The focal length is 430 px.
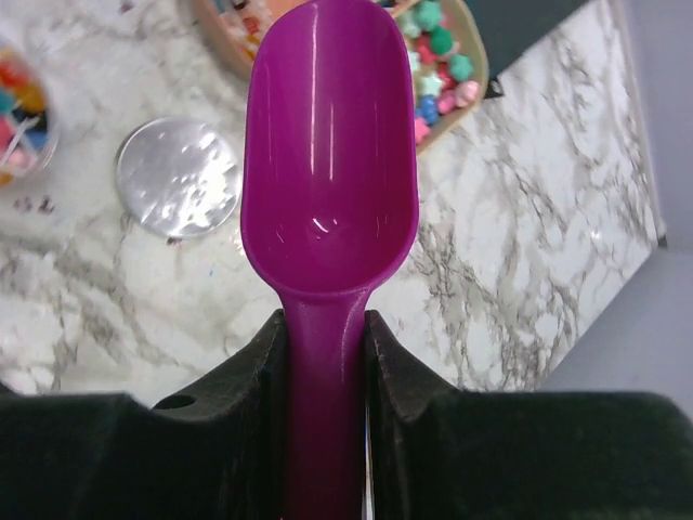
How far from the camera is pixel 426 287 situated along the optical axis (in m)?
0.441

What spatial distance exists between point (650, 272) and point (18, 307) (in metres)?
0.806

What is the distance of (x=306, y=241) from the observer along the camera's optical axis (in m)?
0.149

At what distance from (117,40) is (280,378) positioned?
0.894 ft

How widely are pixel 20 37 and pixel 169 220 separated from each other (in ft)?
0.430

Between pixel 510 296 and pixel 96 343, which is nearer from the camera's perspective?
pixel 96 343

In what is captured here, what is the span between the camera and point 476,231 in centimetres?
46.2

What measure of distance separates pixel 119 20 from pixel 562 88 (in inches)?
17.83

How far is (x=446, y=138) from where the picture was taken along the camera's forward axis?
416mm

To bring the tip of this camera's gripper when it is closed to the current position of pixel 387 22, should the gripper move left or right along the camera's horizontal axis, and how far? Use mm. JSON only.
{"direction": "right", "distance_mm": 19}

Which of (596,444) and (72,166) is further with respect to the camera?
(72,166)

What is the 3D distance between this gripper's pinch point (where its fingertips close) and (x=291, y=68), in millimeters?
94

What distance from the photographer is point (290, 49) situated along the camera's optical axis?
159 millimetres

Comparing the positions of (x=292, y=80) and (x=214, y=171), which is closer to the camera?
(x=292, y=80)

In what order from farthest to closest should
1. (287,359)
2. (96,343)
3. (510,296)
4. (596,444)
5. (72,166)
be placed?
(510,296) > (96,343) > (72,166) > (287,359) > (596,444)

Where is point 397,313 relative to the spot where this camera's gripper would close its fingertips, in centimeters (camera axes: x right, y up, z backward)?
(5.4, -3.1, -27.9)

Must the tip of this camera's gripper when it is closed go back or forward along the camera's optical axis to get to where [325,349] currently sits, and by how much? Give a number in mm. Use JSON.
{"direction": "back", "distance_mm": 31}

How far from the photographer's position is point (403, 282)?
42.5 centimetres

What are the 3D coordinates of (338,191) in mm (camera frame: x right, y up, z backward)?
(-4, 26, -156)

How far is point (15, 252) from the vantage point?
0.863ft

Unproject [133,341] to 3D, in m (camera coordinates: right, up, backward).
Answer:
(-0.158, -0.058, -0.308)

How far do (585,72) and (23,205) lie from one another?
575 millimetres

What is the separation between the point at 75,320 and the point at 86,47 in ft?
0.579

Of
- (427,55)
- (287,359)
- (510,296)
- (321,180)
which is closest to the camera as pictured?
(287,359)

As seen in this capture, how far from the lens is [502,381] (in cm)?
53.9

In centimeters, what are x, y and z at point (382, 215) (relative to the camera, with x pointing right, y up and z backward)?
(1.1, 1.6, -14.6)

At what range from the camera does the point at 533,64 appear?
0.456m
